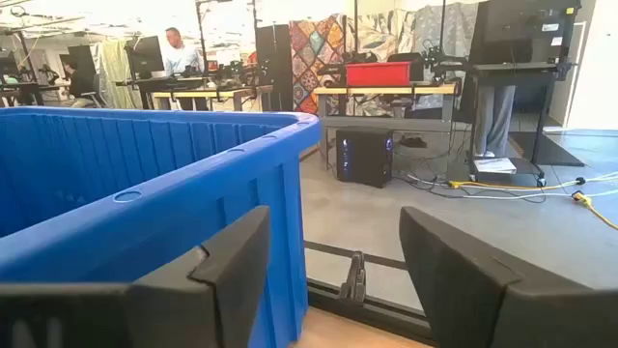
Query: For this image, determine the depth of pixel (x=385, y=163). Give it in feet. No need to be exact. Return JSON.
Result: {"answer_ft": 9}
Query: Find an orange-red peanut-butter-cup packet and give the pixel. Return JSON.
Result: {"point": null}
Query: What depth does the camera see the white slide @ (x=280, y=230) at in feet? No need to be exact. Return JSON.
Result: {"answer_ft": null}
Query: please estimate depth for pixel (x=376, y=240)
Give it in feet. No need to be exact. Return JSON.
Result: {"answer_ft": 7}
